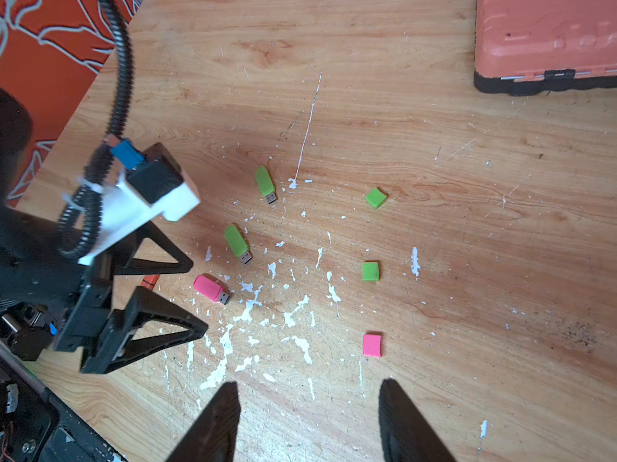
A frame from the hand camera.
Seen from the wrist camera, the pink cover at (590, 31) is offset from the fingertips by 25.0 cm right.
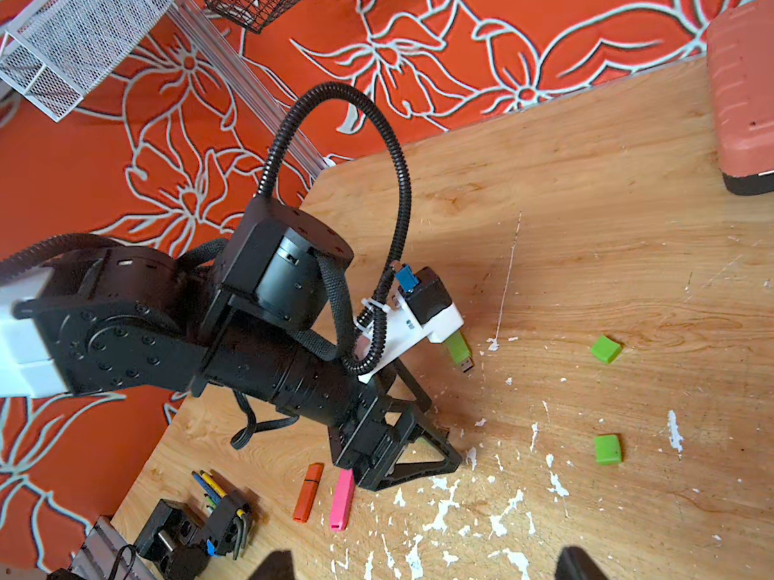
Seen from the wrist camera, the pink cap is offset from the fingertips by 8.7 cm left.
